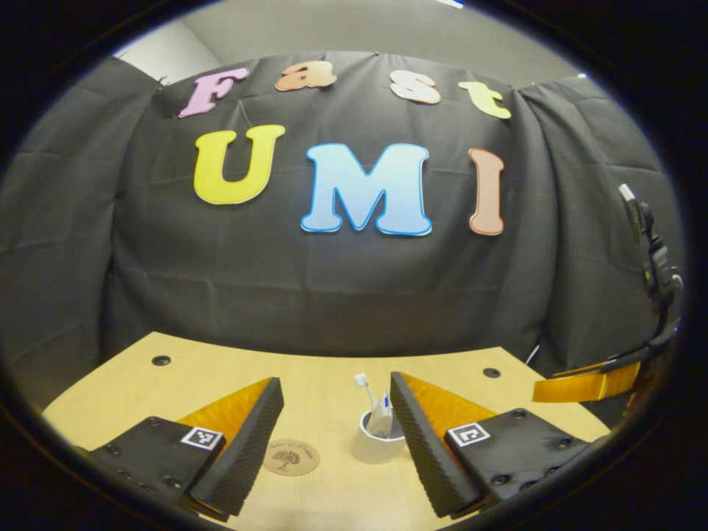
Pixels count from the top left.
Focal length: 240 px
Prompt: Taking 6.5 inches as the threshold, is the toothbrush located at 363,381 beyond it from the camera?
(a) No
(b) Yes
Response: (b)

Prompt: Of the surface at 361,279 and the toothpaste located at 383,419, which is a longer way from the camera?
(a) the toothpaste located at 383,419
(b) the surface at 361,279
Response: (b)

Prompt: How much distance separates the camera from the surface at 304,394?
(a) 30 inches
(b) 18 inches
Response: (b)

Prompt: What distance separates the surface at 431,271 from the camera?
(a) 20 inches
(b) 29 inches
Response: (b)

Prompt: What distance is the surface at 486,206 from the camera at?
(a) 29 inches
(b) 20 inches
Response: (a)

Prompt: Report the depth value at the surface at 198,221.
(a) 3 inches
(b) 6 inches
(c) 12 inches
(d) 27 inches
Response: (d)

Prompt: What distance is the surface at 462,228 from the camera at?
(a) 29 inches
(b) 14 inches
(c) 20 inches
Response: (a)

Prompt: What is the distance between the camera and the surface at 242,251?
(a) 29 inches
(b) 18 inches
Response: (a)

